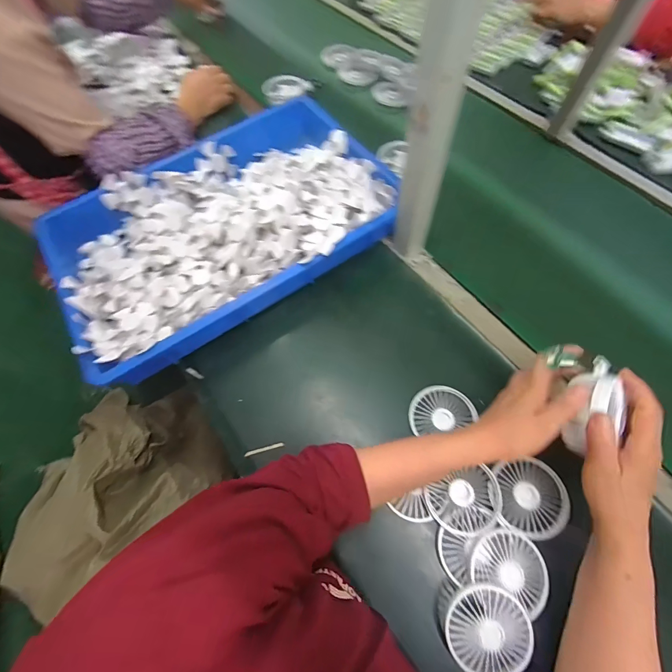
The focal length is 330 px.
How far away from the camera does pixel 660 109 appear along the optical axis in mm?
676

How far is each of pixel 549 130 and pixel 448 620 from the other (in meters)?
0.876

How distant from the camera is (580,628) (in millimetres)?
318

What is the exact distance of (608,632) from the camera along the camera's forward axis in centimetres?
30.0

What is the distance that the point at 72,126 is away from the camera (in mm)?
592

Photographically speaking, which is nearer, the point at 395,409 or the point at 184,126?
the point at 395,409

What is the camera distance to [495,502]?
1.307 feet

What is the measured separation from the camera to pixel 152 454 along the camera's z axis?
1005 mm

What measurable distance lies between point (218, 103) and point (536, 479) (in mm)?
973

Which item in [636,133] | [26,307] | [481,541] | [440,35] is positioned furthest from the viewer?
[26,307]

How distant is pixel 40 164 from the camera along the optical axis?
662 mm

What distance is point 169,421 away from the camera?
1.067 metres

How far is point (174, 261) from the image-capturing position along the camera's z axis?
52.9cm

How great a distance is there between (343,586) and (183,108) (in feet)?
3.076

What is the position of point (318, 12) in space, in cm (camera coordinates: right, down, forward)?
(-5.1, -93.0, 94.2)

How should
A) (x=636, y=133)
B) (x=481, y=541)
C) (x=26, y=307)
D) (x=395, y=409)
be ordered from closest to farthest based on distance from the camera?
(x=481, y=541), (x=395, y=409), (x=636, y=133), (x=26, y=307)

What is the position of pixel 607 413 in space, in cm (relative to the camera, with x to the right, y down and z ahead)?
(26.0, 7.4, 31.4)

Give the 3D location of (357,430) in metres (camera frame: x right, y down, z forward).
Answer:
(0.039, 0.169, 0.587)

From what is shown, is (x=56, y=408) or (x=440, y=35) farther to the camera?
(x=56, y=408)

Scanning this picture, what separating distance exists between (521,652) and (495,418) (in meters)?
0.246

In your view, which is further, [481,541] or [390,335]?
[390,335]

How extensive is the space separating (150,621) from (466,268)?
27.28 inches

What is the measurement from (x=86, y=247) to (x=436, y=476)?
67.7 centimetres
